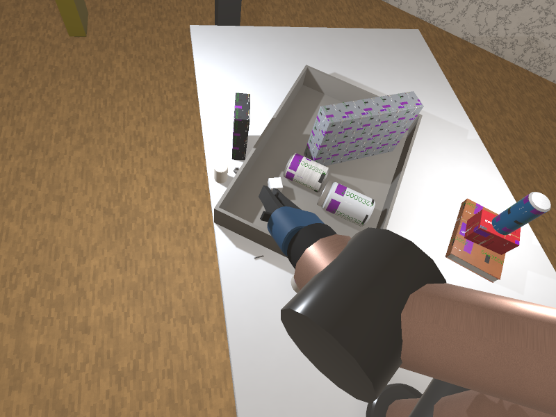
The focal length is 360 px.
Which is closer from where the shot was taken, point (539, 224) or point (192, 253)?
point (192, 253)

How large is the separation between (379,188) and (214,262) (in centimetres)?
87.3

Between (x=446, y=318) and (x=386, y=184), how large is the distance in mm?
803

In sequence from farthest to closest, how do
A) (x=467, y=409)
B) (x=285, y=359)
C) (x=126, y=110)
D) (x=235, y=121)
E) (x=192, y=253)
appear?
(x=126, y=110) → (x=192, y=253) → (x=235, y=121) → (x=285, y=359) → (x=467, y=409)

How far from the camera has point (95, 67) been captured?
6.791 ft

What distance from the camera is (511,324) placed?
27.6 cm

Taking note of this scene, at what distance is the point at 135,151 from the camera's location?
1834 mm

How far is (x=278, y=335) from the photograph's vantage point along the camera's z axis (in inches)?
31.64

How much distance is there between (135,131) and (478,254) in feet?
5.523

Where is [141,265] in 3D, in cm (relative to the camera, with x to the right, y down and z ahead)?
(-59.6, 24.7, 156.0)

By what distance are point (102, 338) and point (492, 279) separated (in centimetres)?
137.2

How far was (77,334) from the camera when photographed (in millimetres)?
1393

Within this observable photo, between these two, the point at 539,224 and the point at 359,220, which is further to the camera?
the point at 539,224

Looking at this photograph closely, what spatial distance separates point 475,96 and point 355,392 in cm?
268.6

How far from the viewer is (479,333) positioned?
0.277m

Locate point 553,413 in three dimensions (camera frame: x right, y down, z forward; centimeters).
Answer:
(20.9, 15.6, 27.2)

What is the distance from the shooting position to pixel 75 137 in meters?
1.820

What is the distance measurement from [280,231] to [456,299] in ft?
0.662

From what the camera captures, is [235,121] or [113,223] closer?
[235,121]

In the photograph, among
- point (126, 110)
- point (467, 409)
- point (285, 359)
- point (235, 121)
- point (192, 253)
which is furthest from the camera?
point (126, 110)

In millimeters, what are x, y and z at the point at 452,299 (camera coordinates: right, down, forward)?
(145, 76, 298)

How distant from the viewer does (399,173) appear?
1010mm

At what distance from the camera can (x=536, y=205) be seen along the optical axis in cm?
80.3
